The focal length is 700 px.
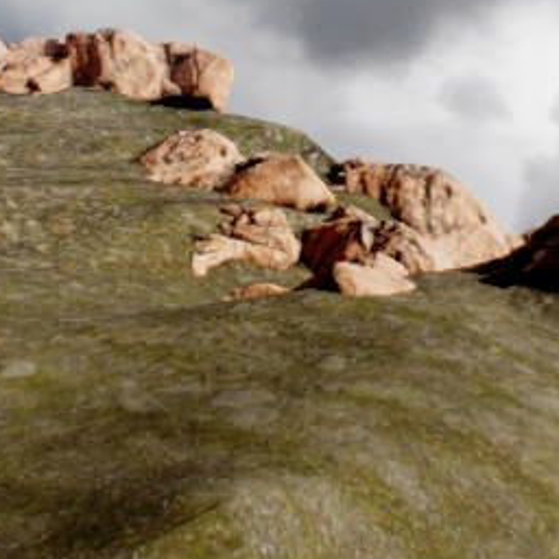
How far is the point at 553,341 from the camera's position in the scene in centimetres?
2119

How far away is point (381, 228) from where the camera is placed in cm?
4871

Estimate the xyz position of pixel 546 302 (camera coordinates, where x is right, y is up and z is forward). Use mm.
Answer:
(9017, -597, 24155)

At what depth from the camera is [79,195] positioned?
49040mm

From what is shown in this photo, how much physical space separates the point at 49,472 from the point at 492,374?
33.4 feet

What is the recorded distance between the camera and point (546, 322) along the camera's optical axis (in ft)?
75.8

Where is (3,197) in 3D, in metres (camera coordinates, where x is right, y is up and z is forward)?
(-17.73, 5.47, 44.93)

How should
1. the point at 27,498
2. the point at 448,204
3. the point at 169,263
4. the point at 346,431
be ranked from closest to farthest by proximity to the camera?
the point at 27,498
the point at 346,431
the point at 169,263
the point at 448,204

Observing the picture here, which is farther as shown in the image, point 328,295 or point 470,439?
point 328,295

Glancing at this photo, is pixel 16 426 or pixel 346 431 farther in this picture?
pixel 16 426

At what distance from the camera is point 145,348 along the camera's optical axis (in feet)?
62.9

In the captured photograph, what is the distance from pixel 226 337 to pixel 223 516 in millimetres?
11287

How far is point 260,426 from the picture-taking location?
12896 mm

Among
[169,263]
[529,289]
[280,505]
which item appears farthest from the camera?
[169,263]

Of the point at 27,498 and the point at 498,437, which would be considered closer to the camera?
the point at 27,498

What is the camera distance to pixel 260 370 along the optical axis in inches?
679

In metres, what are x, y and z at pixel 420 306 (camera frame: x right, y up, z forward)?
(4.39, -0.68, 22.36)

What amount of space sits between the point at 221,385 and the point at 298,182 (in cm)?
4418

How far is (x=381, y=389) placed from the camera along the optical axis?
599 inches

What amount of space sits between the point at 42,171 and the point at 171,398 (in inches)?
1887

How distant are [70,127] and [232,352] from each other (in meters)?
66.3

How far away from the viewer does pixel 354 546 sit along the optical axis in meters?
9.31

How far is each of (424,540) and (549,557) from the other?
76.4 inches
